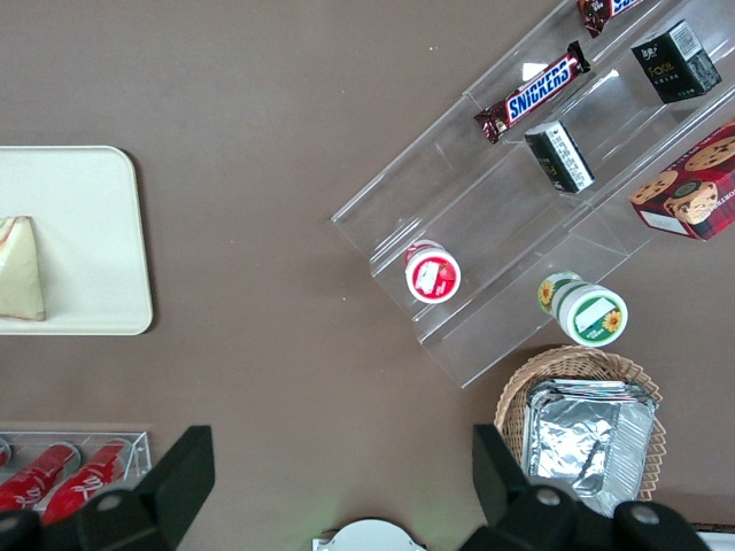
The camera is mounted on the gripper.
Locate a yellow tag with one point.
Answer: Can't see any yellow tag.
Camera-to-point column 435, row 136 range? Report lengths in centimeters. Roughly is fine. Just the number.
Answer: 56
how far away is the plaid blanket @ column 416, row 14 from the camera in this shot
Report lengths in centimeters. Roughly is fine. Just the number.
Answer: Not in view.
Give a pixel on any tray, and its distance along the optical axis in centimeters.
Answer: column 86, row 219, 60 centimetres
